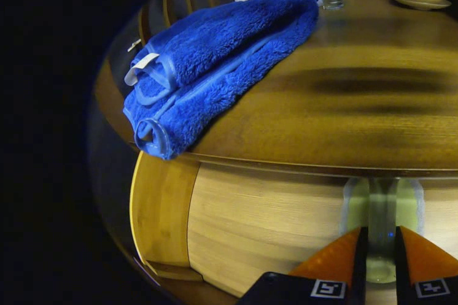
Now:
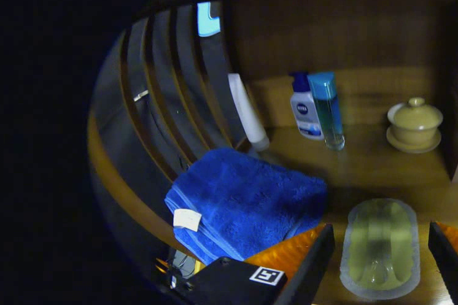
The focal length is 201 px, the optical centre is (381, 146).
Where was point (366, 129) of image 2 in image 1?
[370, 2]
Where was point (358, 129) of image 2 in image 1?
[360, 1]
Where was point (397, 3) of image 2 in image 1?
out of view
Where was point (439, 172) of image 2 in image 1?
[453, 24]
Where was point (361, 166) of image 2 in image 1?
[361, 16]
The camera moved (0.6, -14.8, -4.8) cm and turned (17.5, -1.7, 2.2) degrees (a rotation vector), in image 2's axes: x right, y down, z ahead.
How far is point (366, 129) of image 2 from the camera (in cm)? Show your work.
Match in image 1: (370, 2)
Lens distortion: too large to triangulate
Depth by eye ~ 36.8 cm
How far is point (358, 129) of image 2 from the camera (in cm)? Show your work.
Match in image 1: (360, 1)
Lens distortion: too large to triangulate
Depth by eye ~ 36.9 cm
